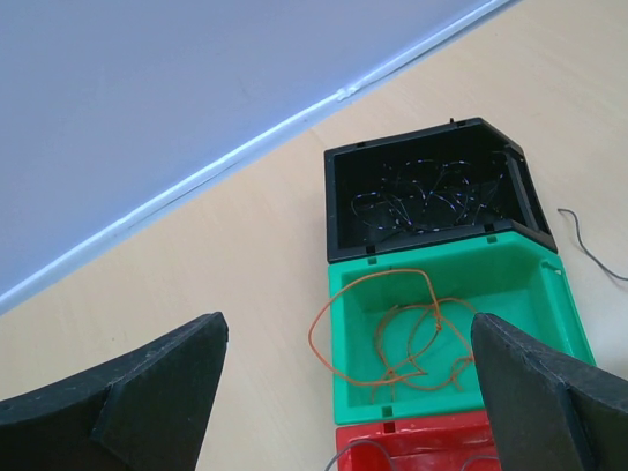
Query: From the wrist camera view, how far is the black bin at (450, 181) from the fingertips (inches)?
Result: roughly 12.1 inches
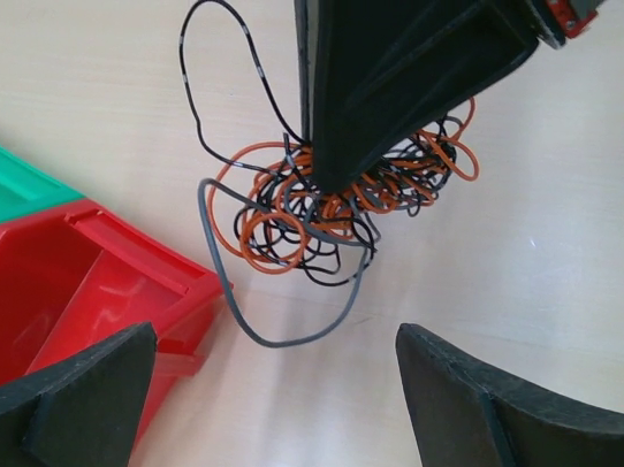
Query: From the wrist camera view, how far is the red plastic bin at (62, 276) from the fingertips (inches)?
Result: roughly 8.1 inches
